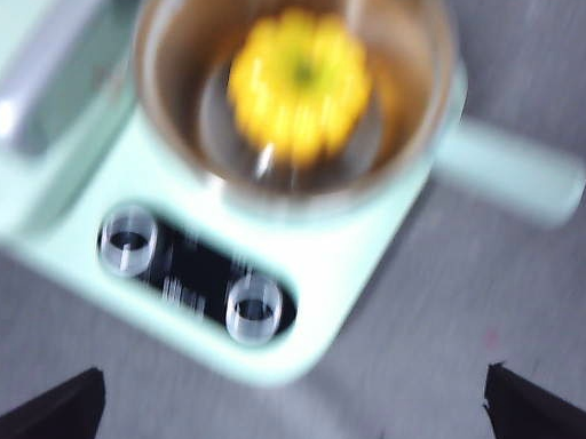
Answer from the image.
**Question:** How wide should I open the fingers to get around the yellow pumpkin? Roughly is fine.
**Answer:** about 0.07m

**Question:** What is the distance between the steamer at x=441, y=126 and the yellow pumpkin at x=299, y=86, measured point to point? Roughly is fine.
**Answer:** about 0.08m

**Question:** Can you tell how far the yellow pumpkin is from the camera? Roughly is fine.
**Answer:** about 0.28m

